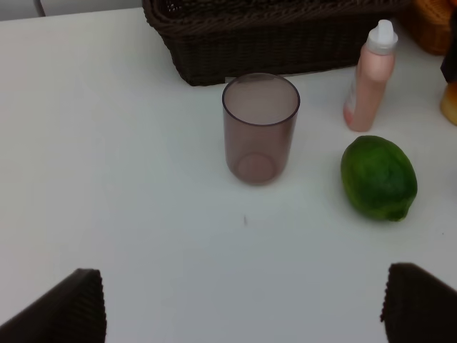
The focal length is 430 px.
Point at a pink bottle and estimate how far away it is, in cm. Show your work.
Position in the image: (376, 62)
Endpoints: (355, 130), (389, 21)
Size in the image = sqrt((389 - 355)^2 + (130 - 21)^2) = 114 px
Physical size: about 12.7 cm
Depth = focal length * physical size / size in the image = 430 * 12.7 / 114 = 47.9 cm
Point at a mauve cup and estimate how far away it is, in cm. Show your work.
Position in the image: (260, 103)
Endpoints: (260, 73), (260, 184)
Size in the image = 184 - 73 = 111 px
Physical size: about 11.4 cm
Depth = focal length * physical size / size in the image = 430 * 11.4 / 111 = 44.2 cm
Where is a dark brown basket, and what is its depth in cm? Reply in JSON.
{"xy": [218, 39], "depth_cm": 49.7}
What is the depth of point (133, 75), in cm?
58.5
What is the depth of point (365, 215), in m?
0.44
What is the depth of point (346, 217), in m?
0.44
